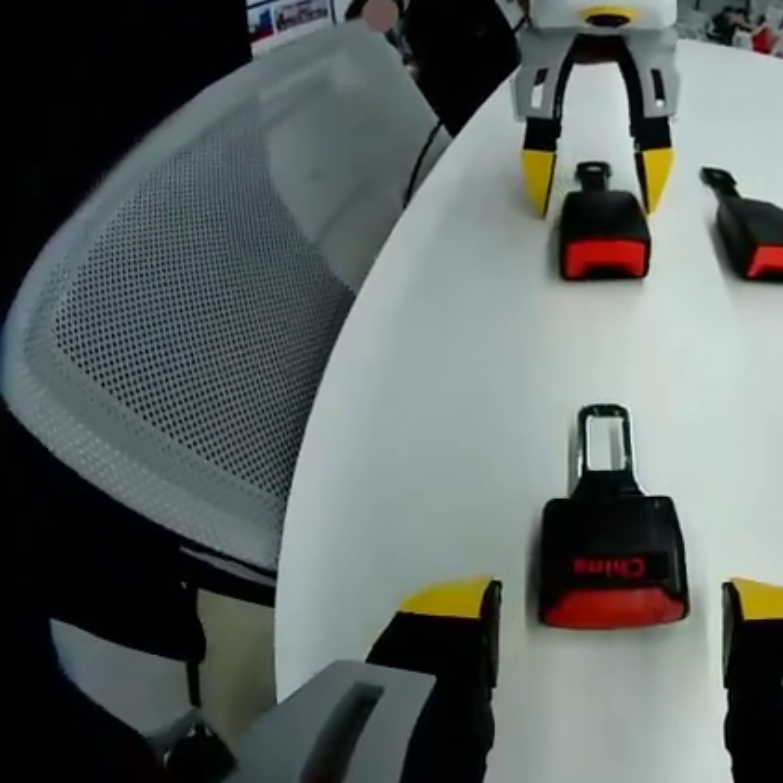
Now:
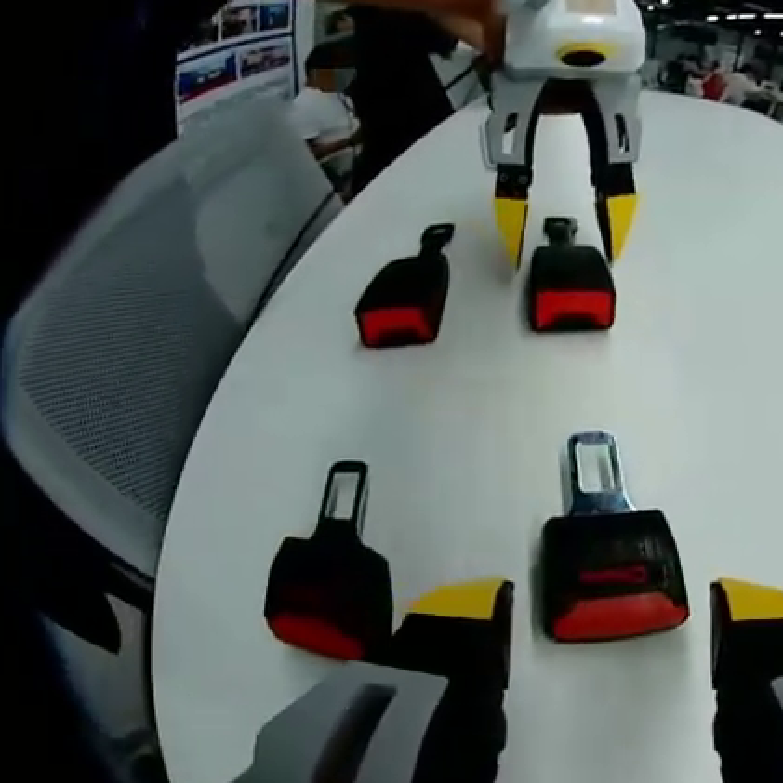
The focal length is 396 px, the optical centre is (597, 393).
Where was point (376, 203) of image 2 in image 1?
[494, 140]
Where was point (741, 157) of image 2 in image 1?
out of view
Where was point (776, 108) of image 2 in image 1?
out of view
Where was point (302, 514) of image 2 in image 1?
[530, 476]
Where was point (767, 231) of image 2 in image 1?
out of view
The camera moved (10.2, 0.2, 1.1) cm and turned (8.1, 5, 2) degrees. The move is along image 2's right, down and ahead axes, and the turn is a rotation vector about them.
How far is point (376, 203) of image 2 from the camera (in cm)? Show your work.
Match in image 1: (494, 140)
Lens distortion: too large to triangulate
Estimated depth ≈ 36.5 cm
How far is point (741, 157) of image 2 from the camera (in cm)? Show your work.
Match in image 1: out of view, so can't triangulate
Estimated depth ≈ 58.8 cm
